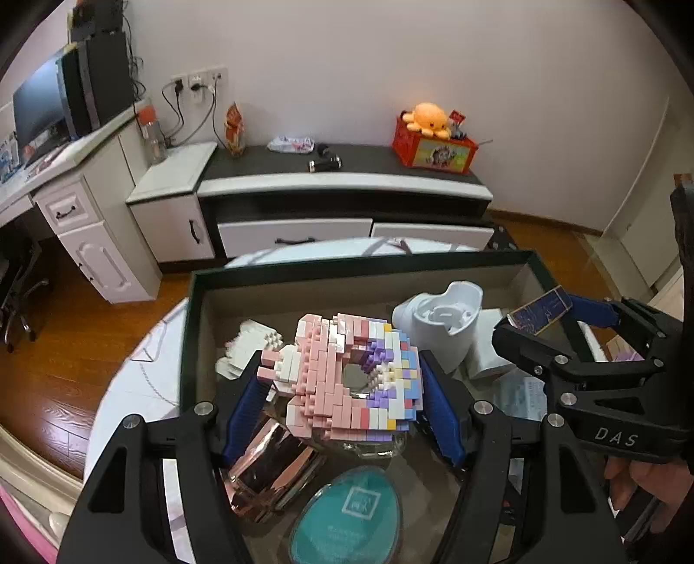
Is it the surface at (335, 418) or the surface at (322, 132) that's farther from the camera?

surface at (322, 132)

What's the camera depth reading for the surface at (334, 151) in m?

1.029

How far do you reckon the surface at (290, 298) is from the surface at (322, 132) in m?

1.106

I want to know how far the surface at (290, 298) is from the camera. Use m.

0.179

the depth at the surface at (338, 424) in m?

0.081

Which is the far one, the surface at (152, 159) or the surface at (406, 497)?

surface at (152, 159)

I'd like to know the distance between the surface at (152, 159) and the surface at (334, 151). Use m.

0.798

